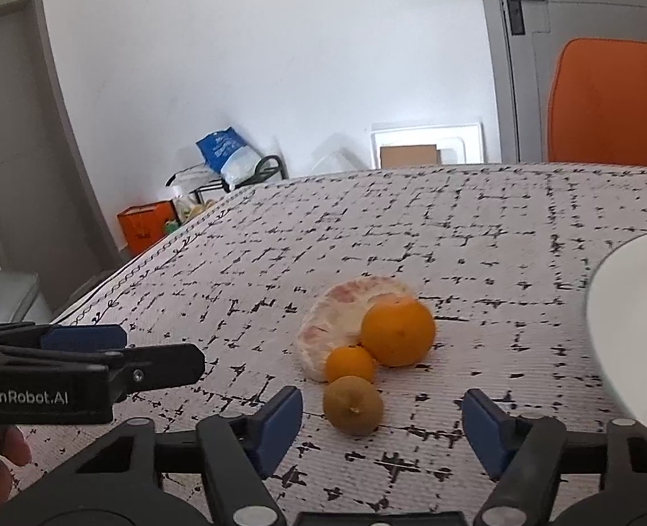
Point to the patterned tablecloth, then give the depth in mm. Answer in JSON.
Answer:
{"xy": [481, 215], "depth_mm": 347}

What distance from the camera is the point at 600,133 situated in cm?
54.7

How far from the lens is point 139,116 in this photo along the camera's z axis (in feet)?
7.32

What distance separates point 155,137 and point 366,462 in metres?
2.46

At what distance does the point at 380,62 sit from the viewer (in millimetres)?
1598

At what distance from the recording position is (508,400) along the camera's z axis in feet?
0.57

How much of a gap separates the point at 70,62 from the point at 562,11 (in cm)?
276.3

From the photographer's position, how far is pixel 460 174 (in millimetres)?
456

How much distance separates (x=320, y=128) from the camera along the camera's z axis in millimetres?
1862

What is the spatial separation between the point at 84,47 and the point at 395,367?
287.7cm

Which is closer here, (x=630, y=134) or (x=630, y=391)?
(x=630, y=391)

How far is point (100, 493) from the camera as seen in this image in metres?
0.06

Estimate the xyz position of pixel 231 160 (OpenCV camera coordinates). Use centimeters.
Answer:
(-43.3, -47.5, 190.5)

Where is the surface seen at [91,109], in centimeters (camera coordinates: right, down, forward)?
(-155.3, -101.8, 236.4)

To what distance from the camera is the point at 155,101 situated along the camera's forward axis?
2141mm

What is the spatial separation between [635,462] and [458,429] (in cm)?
11.3

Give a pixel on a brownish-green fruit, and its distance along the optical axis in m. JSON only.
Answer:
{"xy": [353, 405], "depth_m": 0.176}

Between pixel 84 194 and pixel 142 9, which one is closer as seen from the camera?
pixel 142 9

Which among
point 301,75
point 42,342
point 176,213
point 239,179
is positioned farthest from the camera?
point 176,213
